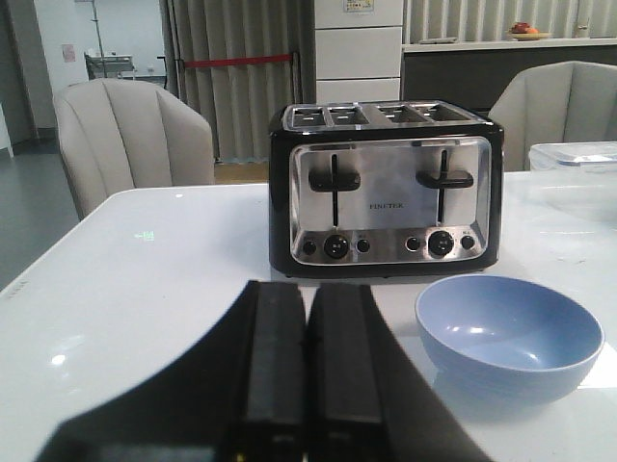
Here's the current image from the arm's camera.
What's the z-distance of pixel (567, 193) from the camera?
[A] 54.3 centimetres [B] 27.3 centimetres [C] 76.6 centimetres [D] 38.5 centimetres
[C] 76.6 centimetres
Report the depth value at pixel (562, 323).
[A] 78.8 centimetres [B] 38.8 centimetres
[B] 38.8 centimetres
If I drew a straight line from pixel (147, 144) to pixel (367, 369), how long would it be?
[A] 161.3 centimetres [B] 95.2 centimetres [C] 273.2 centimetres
[A] 161.3 centimetres
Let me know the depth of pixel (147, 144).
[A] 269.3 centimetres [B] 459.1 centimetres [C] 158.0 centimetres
[C] 158.0 centimetres
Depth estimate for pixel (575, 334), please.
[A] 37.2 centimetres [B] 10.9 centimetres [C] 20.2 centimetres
[A] 37.2 centimetres
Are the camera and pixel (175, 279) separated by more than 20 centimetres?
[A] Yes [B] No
[A] Yes
